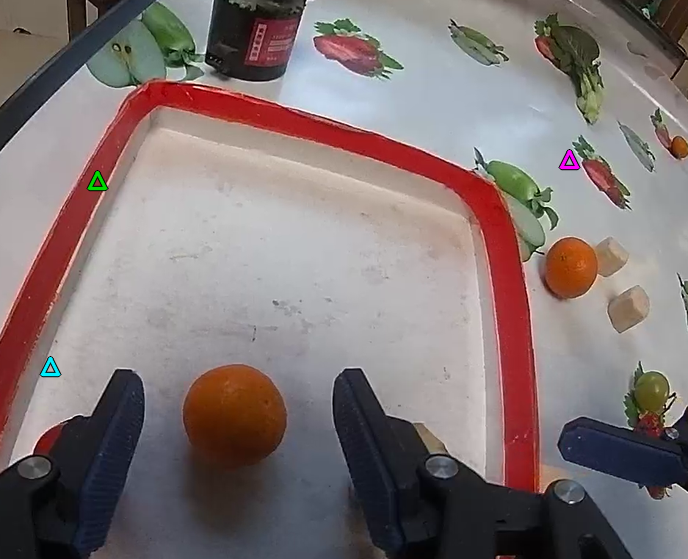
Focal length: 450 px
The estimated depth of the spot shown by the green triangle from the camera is 17 cm.
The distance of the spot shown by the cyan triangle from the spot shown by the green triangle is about 8 cm.
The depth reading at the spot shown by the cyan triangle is 14 cm.
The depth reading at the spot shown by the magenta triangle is 38 cm.
